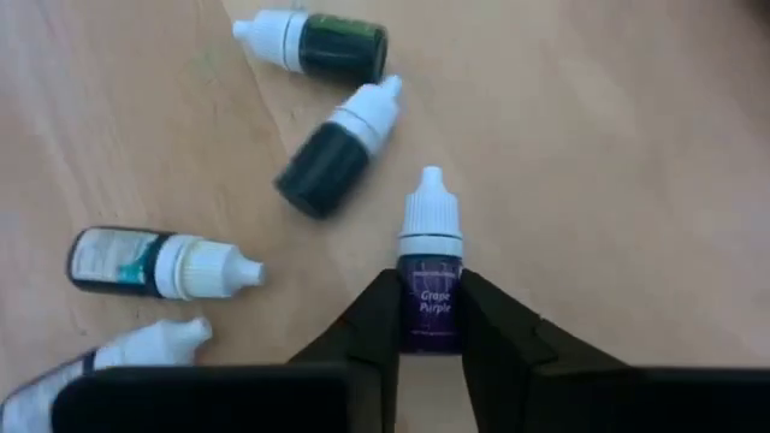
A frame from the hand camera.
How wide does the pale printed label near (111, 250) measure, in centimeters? My estimate is 1.8 centimeters.
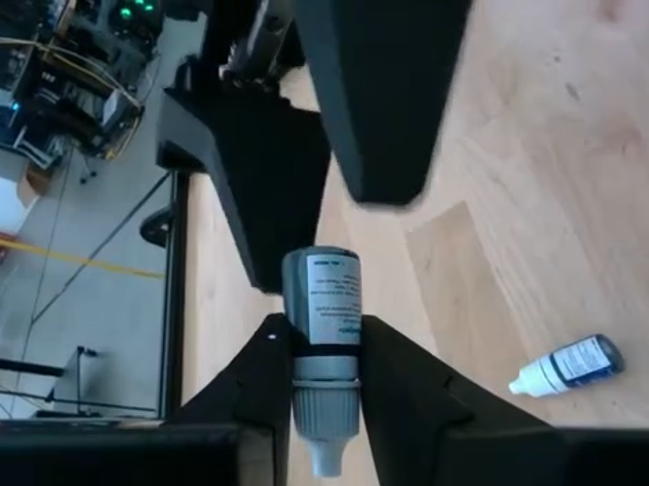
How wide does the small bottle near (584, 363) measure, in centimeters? My estimate is 1.7 centimeters.
